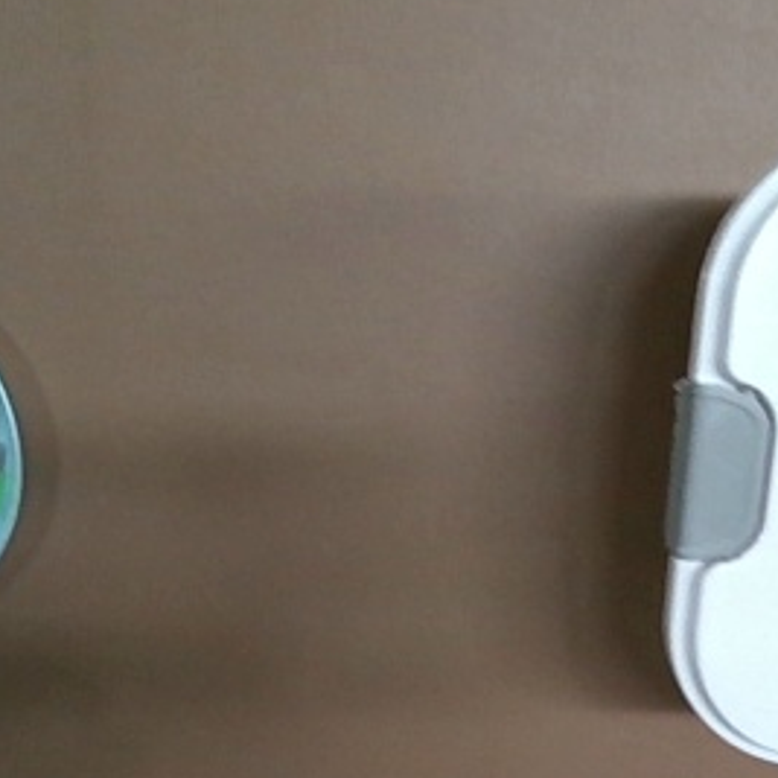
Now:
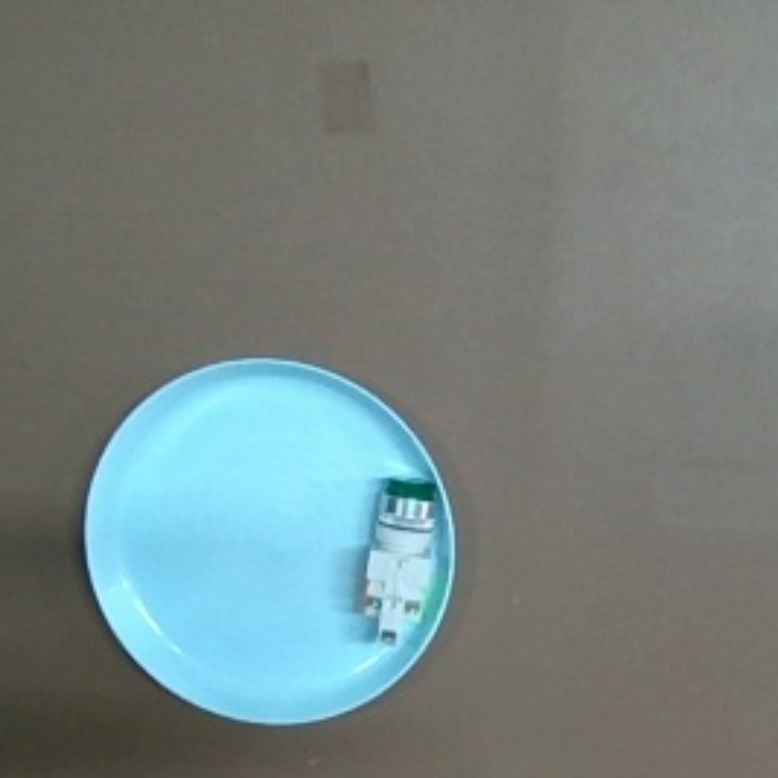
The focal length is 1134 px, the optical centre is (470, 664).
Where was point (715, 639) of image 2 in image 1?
[313, 541]
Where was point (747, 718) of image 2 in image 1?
[354, 622]
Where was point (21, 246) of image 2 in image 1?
out of view
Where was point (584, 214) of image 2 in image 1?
[127, 84]
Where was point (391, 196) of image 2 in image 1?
out of view
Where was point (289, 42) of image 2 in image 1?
out of view
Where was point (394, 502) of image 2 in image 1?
out of view
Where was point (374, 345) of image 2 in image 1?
out of view
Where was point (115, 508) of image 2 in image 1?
out of view
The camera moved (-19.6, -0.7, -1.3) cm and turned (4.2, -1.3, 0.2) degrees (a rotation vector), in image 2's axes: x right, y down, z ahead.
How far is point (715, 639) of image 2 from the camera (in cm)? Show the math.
Match in image 1: (313, 541)
Lens distortion: small
Corrected for the turn = (313, 541) rotated by (-4.2, 1.3, -0.2) degrees = (340, 625)
Shift in x = 340 − 715 = -375 px
Pixels from centre = 340 − 470 = -130 px
Depth = (focal length × move right − pixels from centre × move ahead) / shift = (1134 × (-19.6) − (-130) × (-1.3)) / (-375) = (-22226.4 − 169) / (-375) = -22395.4 / (-375) = 59.7 cm
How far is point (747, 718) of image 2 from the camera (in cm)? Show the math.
Match in image 1: (354, 622)
Lens distortion: small
Corrected for the turn = (354, 622) rotated by (-4.2, 1.3, -0.2) degrees = (380, 706)
Shift in x = 380 − 747 = -367 px
Pixels from centre = 380 − 470 = -90 px
Depth = (focal length × move right − pixels from centre × move ahead) / shift = (1134 × (-19.6) − (-90) × (-1.3)) / (-367) = (-22226.4 − 117) / (-367) = -22343.4 / (-367) = 60.9 cm
